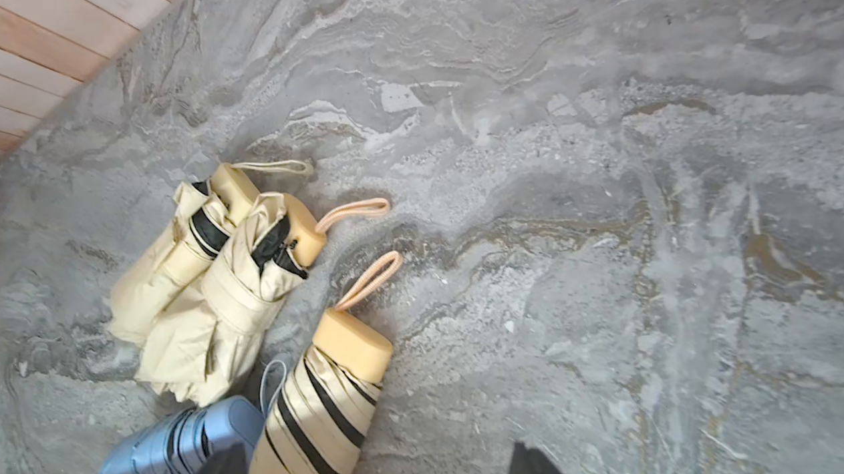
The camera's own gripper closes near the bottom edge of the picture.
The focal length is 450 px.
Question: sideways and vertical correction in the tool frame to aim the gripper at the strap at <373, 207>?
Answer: To line the gripper up with the strap at <373, 207> in its own frame, it should move 8 mm left and 49 mm down.

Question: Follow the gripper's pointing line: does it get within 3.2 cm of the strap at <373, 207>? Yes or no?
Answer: No.

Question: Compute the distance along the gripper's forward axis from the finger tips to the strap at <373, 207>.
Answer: In the gripper's forward direction, the gap from the tips to the strap at <373, 207> measures 227 mm.

